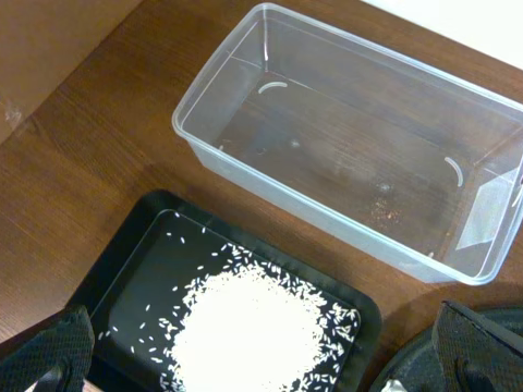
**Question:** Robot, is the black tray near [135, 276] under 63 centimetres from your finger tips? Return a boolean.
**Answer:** True

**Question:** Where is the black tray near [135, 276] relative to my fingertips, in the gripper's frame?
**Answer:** Left by 14.1 centimetres, down by 17.3 centimetres, forward by 23.5 centimetres

